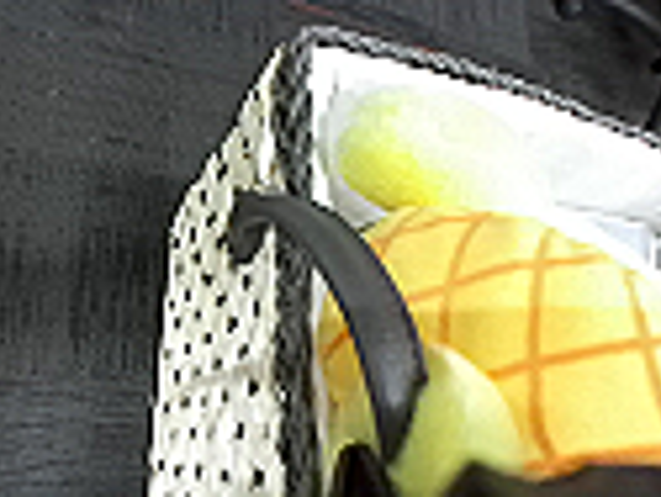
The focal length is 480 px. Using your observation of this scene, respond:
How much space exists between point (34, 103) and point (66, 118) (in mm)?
36

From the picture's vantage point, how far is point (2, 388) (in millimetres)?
459

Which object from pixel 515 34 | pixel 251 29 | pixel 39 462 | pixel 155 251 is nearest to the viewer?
pixel 39 462

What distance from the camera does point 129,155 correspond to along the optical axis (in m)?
0.58

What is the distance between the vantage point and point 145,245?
56.5 centimetres

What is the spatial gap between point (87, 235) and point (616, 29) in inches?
56.98

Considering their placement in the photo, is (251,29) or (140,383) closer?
(140,383)

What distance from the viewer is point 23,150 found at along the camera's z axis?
51.8 cm

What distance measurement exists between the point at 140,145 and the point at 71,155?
3.19 inches

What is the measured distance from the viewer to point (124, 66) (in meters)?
0.60

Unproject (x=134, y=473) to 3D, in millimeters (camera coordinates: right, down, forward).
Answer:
(-215, 247, 504)

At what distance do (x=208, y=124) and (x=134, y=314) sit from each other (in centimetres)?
27.4

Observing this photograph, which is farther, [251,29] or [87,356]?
[251,29]

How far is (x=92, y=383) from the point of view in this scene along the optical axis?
503 mm

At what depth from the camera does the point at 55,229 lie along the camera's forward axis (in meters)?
0.52

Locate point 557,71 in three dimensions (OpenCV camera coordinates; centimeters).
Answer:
(52.9, -41.3, 113.4)

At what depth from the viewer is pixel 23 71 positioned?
53.5 centimetres

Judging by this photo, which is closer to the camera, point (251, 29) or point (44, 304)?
point (44, 304)

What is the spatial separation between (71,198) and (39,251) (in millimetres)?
70

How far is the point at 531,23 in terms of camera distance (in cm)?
112.1

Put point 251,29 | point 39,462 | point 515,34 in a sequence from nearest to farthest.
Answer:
point 39,462
point 251,29
point 515,34

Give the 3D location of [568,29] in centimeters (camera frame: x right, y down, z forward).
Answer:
(56.6, -52.3, 116.2)
